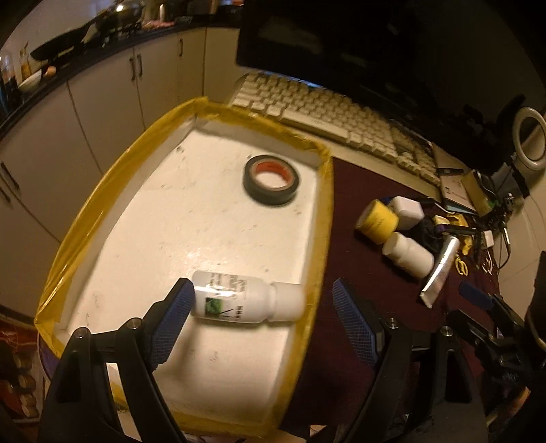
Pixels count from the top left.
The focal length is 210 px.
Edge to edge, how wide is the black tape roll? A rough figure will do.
56 mm
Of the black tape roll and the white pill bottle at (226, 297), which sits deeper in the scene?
the black tape roll
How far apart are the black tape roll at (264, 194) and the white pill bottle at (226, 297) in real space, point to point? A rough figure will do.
109 mm
